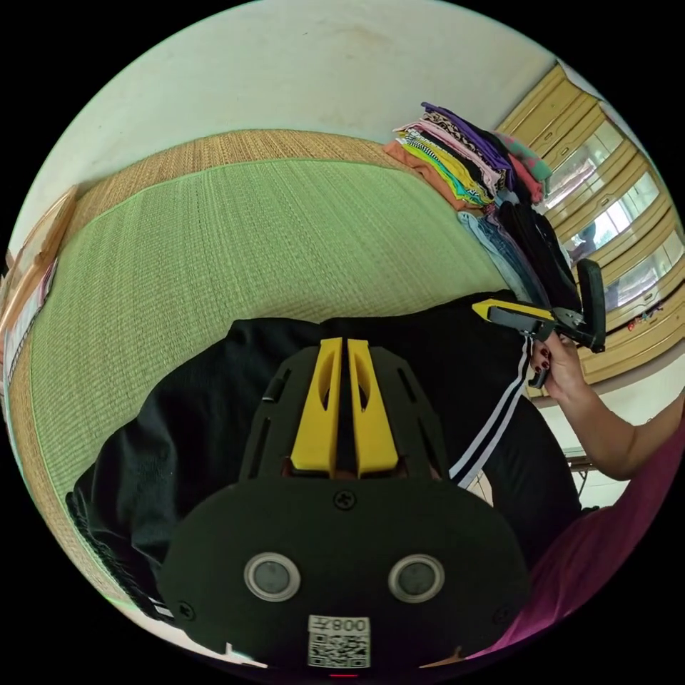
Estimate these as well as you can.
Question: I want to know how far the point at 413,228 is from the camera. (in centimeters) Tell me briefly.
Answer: 62.2 cm.

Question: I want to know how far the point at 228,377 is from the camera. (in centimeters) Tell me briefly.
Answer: 26.4 cm.

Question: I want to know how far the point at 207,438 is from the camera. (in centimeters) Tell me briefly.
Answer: 23.0 cm.

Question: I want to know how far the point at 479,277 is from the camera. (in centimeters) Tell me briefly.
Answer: 68.1 cm.

